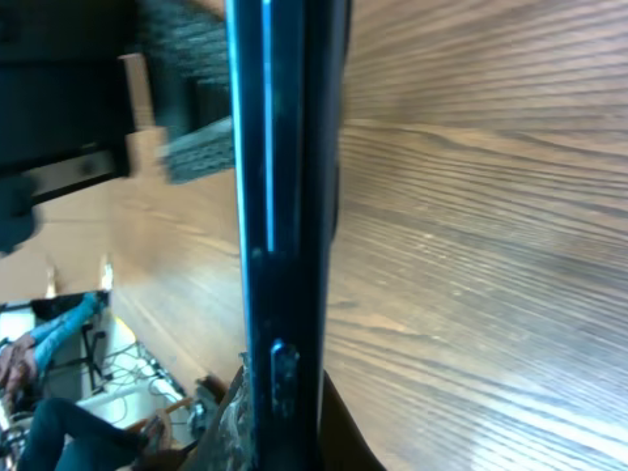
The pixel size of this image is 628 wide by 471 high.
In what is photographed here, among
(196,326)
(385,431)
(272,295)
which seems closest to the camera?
(272,295)

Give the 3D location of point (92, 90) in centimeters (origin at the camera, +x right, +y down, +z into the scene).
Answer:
(-7.0, -4.6, 13.0)

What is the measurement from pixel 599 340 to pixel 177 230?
54.2 cm

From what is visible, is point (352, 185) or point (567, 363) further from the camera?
point (352, 185)

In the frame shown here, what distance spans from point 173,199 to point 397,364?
433 millimetres

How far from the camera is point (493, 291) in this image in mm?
302

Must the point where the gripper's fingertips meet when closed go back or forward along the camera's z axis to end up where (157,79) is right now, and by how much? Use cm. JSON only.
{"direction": "forward", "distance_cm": 3.7}

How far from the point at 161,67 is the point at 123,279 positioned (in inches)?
30.59

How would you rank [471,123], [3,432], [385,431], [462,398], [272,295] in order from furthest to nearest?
[3,432] > [385,431] > [462,398] > [471,123] > [272,295]

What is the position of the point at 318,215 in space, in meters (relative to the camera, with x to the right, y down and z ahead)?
(0.001, -0.003, 0.062)

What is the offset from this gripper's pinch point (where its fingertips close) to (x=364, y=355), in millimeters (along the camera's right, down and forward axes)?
(50, 75, 297)

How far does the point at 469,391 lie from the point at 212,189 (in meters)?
0.389

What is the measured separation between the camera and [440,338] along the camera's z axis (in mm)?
335

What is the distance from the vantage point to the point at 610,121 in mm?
248

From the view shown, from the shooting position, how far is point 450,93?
31.5cm

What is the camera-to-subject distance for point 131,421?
2.857 meters

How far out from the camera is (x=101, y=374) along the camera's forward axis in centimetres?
341.6

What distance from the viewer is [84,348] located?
3636 millimetres

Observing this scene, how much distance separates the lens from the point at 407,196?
0.348 meters

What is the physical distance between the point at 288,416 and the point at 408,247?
293 millimetres

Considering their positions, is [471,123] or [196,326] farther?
[196,326]

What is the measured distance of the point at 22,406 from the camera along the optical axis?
2.913 meters

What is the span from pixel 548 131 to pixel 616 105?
3.6 cm

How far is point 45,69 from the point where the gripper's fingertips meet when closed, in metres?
0.114

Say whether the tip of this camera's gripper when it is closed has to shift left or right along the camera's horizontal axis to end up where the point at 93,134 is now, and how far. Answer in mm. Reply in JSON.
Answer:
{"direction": "left", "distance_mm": 68}

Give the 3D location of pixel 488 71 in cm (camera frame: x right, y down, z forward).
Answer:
(12.0, -11.3, 29.4)

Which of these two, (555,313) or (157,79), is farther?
(555,313)
